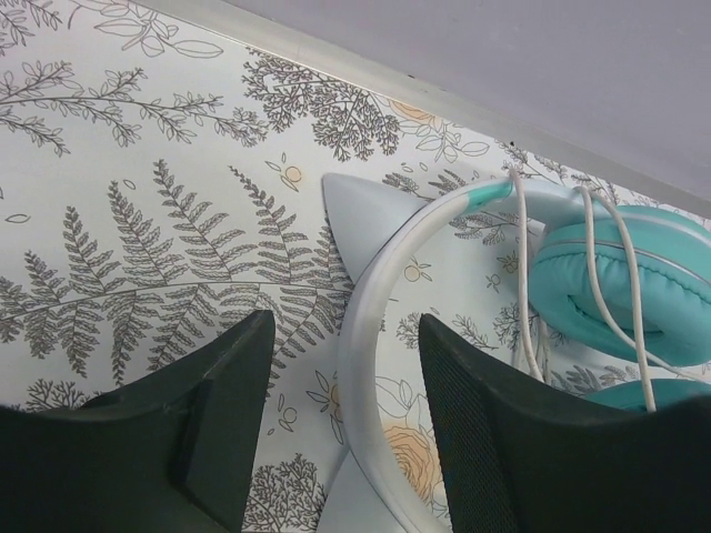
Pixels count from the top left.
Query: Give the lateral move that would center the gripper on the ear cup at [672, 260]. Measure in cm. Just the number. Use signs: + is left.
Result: -13.2
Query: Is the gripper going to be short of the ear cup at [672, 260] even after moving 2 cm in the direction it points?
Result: Yep
